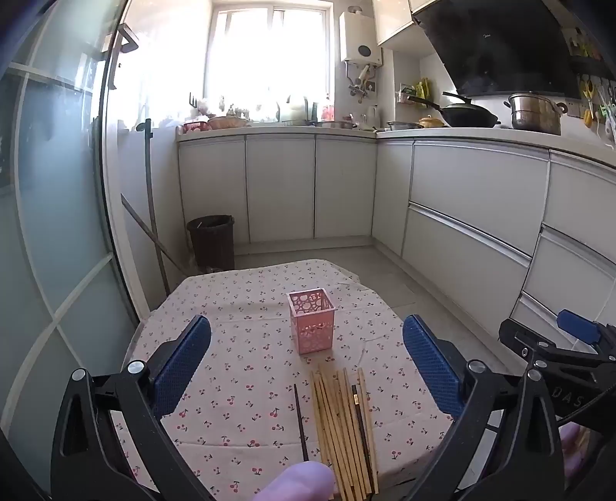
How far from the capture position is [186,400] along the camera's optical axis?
30.4 centimetres

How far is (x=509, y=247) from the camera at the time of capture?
22.15 inches

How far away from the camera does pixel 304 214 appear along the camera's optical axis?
144.9cm

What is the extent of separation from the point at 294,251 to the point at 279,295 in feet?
3.055

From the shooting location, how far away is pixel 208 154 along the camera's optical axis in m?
1.182

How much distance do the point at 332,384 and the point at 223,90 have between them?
2.115 m

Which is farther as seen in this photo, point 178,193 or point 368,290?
point 178,193

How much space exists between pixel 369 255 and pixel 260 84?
1.628 meters

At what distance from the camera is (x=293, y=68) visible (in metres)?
1.589

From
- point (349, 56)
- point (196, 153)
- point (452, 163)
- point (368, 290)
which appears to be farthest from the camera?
point (349, 56)

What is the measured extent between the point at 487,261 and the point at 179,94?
68.29 inches

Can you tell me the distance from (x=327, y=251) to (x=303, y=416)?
4.258 ft

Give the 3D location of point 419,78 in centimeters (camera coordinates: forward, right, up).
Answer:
(139.7, 91.8, 142.3)

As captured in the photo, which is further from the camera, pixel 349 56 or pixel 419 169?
pixel 349 56

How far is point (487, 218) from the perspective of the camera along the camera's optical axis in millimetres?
653

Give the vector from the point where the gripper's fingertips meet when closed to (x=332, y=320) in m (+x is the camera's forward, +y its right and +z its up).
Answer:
(0.285, 0.045, -0.090)

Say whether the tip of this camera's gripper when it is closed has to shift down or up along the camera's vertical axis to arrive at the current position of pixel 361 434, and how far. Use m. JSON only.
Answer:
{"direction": "down", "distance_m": 0.231}

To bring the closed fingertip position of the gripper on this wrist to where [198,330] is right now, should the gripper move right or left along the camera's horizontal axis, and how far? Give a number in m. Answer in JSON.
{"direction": "left", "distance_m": 0.049}

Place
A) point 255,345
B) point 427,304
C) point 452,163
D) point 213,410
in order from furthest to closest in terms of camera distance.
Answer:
point 427,304 → point 452,163 → point 255,345 → point 213,410

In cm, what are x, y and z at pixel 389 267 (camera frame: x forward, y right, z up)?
(135.2, 48.3, -9.4)

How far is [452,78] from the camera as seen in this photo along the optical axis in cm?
99.3

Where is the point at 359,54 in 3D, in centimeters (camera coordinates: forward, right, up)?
(140.1, 41.6, 160.5)

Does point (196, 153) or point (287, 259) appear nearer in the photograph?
point (196, 153)

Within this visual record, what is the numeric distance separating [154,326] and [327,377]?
1.371 feet

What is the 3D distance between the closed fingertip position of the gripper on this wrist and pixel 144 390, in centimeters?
9.4

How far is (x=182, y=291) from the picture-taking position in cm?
61.5

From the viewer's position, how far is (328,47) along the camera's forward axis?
1530 millimetres
